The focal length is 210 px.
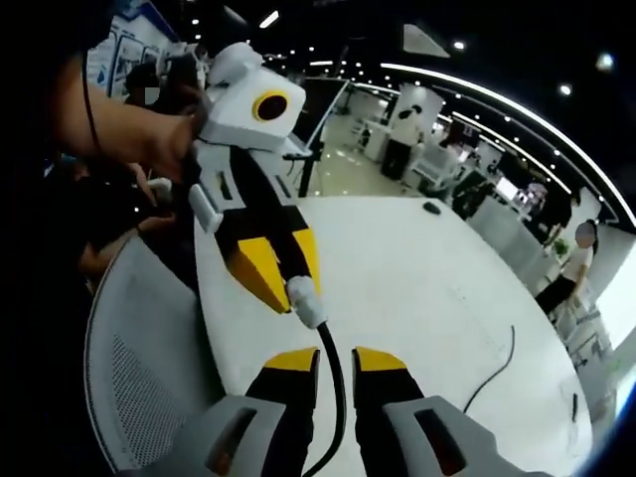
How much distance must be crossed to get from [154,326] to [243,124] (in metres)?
0.261

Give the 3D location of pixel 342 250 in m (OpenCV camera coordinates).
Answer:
(0.037, 0.010, 0.515)

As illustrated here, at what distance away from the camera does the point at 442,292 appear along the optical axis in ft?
1.638

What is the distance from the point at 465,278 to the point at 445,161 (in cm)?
260.9

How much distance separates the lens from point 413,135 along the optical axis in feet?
9.479

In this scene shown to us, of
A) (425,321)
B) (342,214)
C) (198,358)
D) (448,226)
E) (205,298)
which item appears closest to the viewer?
(198,358)

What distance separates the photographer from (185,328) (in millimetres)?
252

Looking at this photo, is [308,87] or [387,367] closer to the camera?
[387,367]

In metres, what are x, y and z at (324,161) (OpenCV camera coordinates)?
(-0.044, -1.446, 3.357)

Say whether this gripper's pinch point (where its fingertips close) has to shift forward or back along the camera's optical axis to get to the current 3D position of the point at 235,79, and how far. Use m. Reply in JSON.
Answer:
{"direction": "back", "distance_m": 0.029}

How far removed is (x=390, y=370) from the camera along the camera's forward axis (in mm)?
75

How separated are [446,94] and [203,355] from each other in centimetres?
701.1

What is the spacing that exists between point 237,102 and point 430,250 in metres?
0.679

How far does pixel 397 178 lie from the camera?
11.630ft

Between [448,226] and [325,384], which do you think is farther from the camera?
[448,226]

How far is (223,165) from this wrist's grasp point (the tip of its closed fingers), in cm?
14.2

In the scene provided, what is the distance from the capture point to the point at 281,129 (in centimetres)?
14.7

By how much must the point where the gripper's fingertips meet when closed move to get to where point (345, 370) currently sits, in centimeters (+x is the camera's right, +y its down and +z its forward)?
(2.5, 13.6, 17.0)

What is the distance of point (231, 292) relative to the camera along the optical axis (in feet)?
1.130

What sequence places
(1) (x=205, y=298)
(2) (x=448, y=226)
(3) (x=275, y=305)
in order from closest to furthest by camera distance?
1. (3) (x=275, y=305)
2. (1) (x=205, y=298)
3. (2) (x=448, y=226)

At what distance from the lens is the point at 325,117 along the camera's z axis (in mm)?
492

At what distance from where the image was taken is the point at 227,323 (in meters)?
0.300

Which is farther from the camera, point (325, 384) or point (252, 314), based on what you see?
point (252, 314)

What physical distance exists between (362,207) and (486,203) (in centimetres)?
82.3

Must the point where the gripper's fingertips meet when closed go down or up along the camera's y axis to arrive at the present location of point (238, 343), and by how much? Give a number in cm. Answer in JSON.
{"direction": "down", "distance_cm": 8.8}

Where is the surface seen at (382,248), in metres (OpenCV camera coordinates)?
(0.152, 0.006, 0.567)

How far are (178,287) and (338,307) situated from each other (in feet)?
0.956
